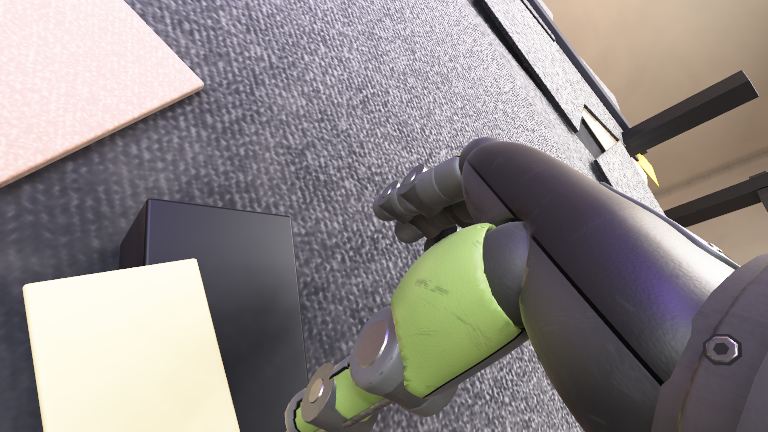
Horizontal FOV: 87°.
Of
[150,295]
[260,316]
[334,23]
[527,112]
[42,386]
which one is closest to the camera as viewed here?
[42,386]

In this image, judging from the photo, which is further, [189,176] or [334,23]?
[334,23]

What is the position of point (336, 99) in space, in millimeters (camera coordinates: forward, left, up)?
(399, 47, 115)

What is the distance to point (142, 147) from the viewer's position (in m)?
0.254

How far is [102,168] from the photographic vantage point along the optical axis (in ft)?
0.768

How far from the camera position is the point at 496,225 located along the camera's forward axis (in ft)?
0.332

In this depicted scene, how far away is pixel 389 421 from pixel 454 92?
0.444 m

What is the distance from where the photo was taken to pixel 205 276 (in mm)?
187

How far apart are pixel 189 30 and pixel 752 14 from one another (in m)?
2.139

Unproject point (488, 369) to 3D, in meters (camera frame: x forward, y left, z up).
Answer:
(0.382, -0.099, -0.145)

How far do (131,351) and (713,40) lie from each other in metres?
2.252

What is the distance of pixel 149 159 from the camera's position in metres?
0.254

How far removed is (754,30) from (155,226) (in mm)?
2262

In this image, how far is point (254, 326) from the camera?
0.631ft

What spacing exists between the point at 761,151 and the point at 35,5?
8.489ft

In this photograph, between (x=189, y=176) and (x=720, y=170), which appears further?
(x=720, y=170)

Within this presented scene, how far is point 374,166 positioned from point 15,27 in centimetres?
26.5

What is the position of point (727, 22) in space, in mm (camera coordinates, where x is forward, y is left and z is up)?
(1626, -1380, 777)

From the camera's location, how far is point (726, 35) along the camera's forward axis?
165.5 centimetres

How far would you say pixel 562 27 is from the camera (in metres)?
1.819

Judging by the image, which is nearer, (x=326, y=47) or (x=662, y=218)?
(x=662, y=218)

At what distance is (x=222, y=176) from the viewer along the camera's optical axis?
0.926 ft

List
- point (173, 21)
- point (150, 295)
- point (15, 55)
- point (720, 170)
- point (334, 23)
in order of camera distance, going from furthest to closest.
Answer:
point (720, 170) → point (334, 23) → point (173, 21) → point (15, 55) → point (150, 295)
